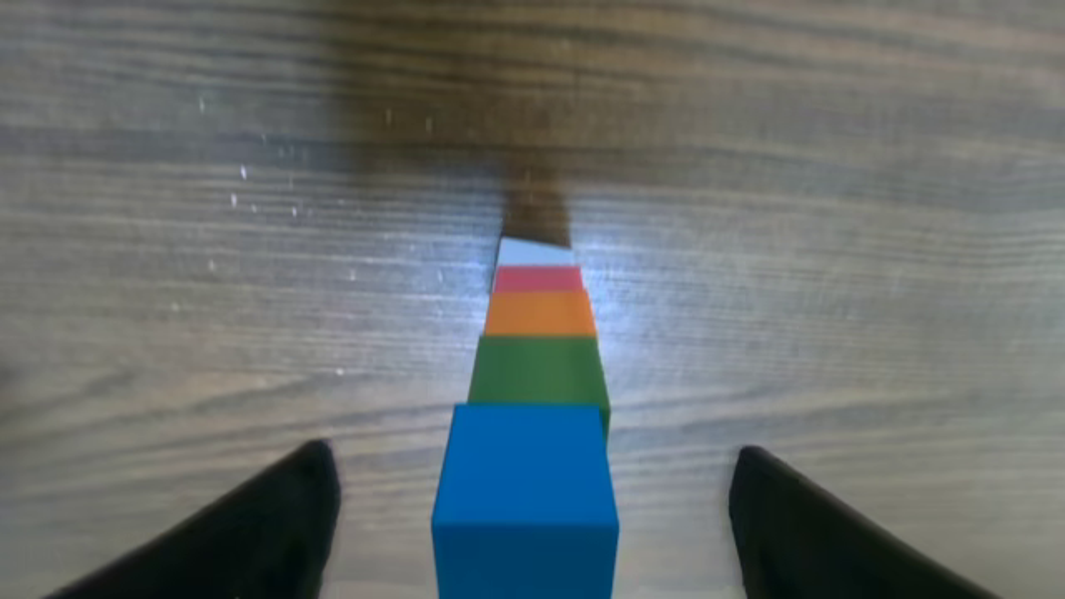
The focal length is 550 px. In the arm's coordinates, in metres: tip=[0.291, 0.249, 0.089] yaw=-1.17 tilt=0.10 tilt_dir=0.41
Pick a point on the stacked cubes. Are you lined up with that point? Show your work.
Stacked cubes: pixel (533, 383)
Where the gripper would land: (531, 472)
Offset right in the picture ≈ -0.001 m
Offset up in the picture ≈ 0.013 m
Picture right, in the arm's axes = (cos(yaw), sin(yaw)) = (cos(-1.17), sin(-1.17)) = (0.390, -0.921)
Picture up, in the arm's axes = (-sin(yaw), cos(yaw)) = (0.921, 0.390)
Move = offset right × picture right + offset up × picture up = -0.001 × (0.390, -0.921) + 0.013 × (0.921, 0.390) = (0.012, 0.006) m
Goal = tip + move = (0.291, 0.249) + (0.012, 0.006) = (0.303, 0.255) m
Distance to move = √(0.012² + 0.006²) = 0.013 m
Lined up (within 0.02 m)? 0.013 < 0.02, so yes
